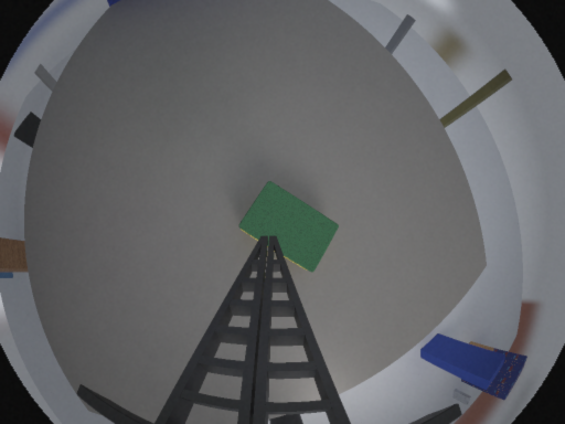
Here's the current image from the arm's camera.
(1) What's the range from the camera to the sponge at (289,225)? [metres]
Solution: 0.206 m.
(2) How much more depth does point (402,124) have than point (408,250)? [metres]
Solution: 0.047 m.
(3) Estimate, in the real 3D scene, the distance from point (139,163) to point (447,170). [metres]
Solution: 0.575 m.
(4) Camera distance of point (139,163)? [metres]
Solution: 0.225 m.
